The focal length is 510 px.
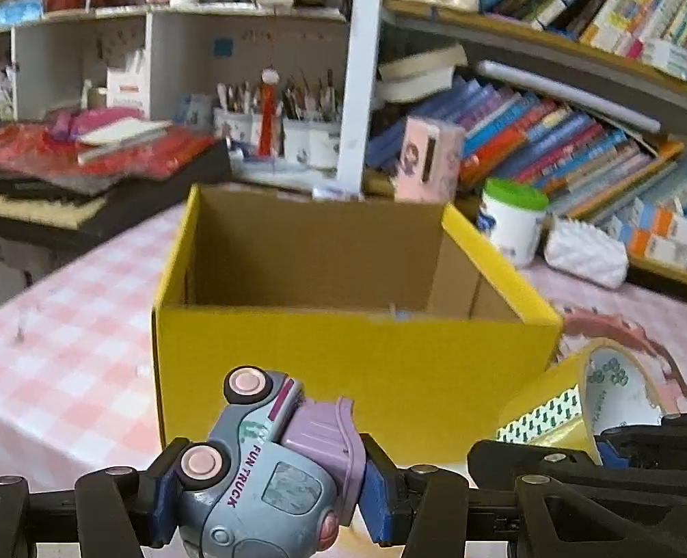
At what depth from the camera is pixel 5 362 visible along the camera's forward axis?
1.160 ft

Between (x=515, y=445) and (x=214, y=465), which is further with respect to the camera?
(x=515, y=445)

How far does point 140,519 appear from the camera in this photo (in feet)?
0.294

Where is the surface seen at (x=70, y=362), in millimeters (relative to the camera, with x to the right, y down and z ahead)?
(-223, 66, 371)

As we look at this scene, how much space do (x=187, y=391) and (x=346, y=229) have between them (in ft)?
0.807

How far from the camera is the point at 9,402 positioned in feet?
1.031

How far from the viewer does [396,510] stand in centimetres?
9.8

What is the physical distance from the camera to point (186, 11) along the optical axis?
32.56 inches

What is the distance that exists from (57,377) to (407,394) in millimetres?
269

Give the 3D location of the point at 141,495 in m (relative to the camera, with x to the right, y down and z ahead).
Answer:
(-0.042, 0.046, 0.095)

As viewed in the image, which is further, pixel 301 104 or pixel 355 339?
pixel 301 104

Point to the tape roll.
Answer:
(588, 399)

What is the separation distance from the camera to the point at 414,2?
2.198 feet

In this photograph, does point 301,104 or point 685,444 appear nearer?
point 685,444

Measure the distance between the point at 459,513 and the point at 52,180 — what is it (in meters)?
0.702

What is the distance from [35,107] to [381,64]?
0.826 m

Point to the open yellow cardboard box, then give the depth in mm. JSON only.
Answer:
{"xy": [342, 358], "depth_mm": 275}

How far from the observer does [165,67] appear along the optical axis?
90.2 centimetres

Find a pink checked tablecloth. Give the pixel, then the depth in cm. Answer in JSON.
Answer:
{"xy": [34, 358], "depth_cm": 36.5}

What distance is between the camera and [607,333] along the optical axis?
1.833 feet
